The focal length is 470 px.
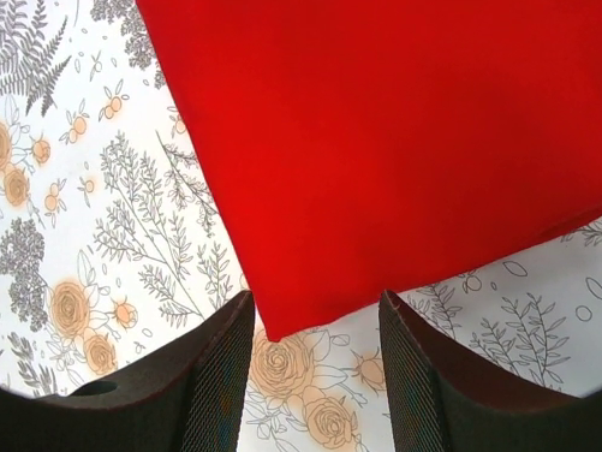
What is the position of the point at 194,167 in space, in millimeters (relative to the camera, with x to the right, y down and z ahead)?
(-63, -34, 283)

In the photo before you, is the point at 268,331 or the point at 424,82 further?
the point at 268,331

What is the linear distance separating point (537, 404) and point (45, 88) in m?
0.379

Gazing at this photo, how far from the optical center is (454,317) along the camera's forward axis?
212mm

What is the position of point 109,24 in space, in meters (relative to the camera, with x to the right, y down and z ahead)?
(-0.125, -0.132, 0.317)

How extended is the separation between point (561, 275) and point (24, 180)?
14.20 inches

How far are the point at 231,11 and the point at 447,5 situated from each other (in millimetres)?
114

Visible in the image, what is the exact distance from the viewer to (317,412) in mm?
244

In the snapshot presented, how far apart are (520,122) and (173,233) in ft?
0.661

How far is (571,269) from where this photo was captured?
190 millimetres

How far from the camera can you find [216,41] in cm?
25.5

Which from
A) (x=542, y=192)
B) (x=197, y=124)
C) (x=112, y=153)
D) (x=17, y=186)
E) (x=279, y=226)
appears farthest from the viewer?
(x=17, y=186)

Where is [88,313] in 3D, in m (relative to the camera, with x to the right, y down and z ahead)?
(-0.146, 0.060, 0.326)

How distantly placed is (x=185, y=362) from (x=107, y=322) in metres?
0.255

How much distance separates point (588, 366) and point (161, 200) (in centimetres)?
24.3

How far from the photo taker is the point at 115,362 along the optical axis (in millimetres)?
314

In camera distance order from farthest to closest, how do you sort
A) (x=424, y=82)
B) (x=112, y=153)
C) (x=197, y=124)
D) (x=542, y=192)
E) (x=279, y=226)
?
1. (x=112, y=153)
2. (x=197, y=124)
3. (x=279, y=226)
4. (x=424, y=82)
5. (x=542, y=192)

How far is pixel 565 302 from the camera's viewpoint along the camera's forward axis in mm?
191

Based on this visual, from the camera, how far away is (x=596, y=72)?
0.172m

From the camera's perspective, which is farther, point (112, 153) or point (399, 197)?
point (112, 153)

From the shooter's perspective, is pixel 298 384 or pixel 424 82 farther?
pixel 298 384

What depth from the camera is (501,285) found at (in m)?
0.203

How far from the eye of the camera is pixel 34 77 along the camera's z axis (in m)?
0.354
